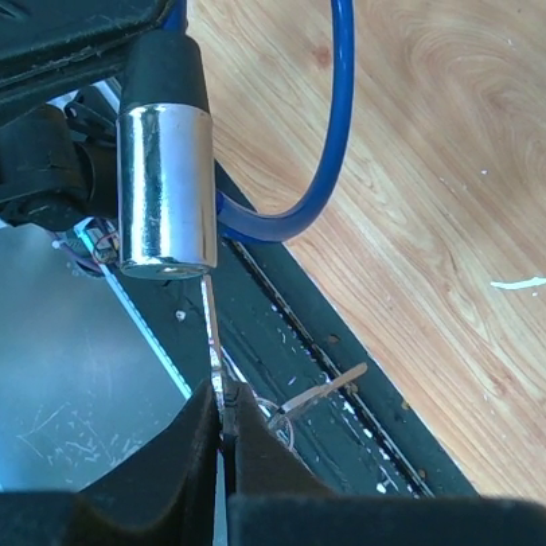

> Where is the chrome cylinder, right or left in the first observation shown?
left
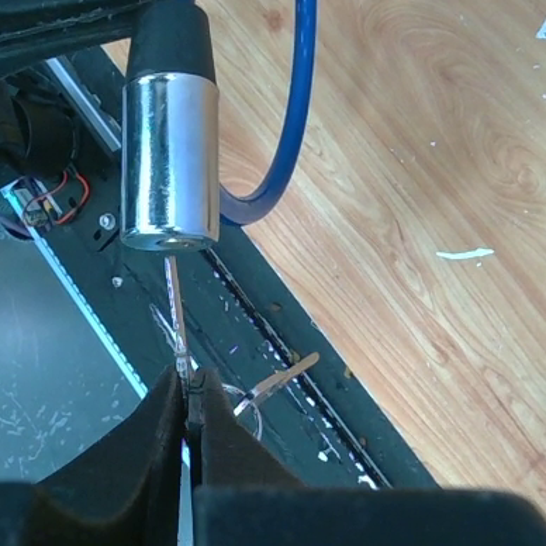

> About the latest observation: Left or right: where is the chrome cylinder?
left
